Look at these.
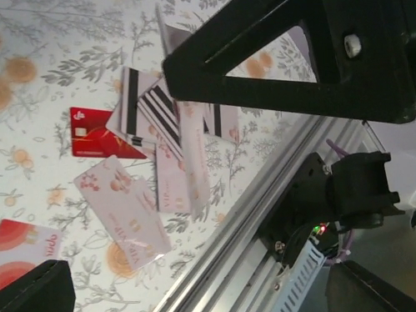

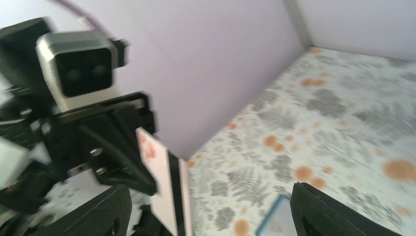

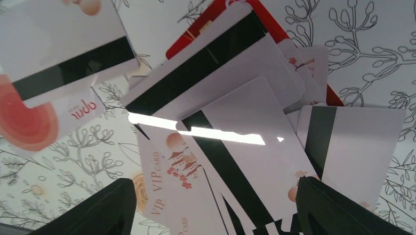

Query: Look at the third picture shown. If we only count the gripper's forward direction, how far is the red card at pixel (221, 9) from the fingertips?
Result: roughly 51 millimeters
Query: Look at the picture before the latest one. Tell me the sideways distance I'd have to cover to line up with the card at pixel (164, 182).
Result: left by 32 millimeters
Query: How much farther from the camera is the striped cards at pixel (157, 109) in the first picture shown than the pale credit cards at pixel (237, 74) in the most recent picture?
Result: 308 millimeters
